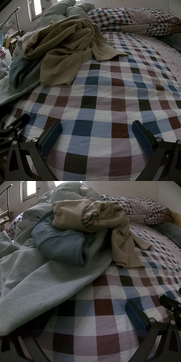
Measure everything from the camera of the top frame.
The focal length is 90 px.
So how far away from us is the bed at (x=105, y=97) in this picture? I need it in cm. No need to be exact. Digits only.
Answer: 14
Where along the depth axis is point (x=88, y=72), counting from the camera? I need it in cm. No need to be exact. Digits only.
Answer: 19
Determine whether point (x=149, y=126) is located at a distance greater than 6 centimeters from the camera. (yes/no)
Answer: yes
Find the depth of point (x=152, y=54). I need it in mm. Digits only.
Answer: 244
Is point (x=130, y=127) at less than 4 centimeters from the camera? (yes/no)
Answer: no
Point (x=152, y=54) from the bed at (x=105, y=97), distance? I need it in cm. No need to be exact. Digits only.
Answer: 28
